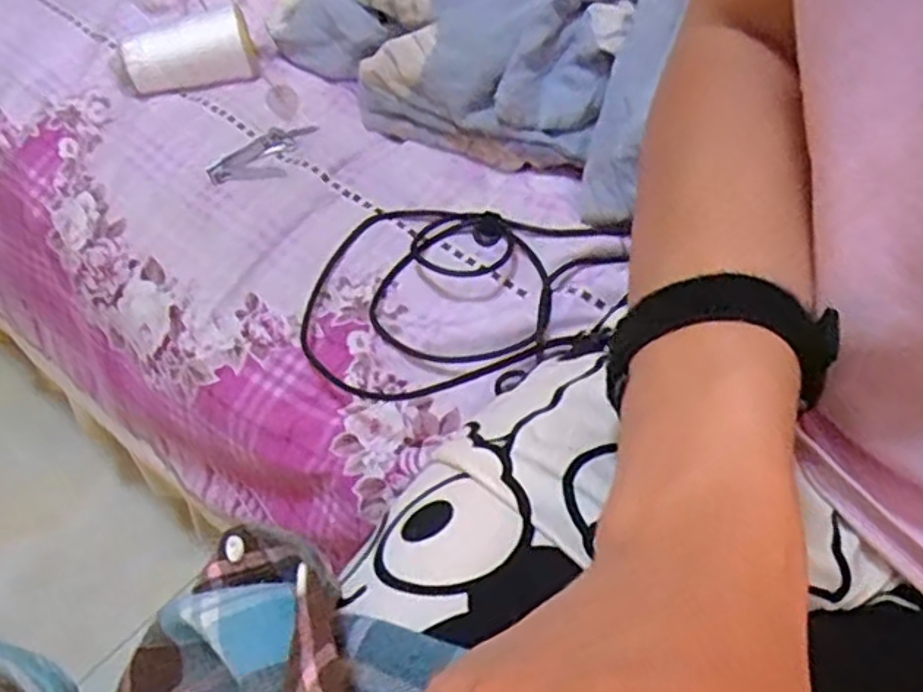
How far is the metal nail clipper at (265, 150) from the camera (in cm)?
66.9
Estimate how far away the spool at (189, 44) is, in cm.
71.1
